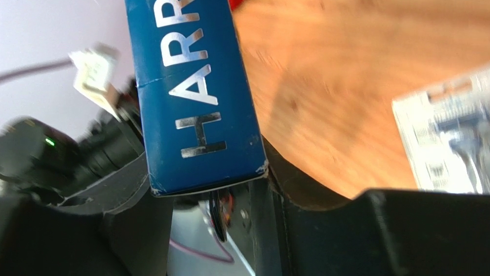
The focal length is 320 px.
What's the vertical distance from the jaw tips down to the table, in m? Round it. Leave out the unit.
0.25

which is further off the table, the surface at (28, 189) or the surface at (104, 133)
surface at (28, 189)

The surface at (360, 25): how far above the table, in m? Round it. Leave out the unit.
0.00

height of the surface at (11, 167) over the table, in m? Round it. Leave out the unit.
0.34

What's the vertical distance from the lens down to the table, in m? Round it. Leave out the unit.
0.32

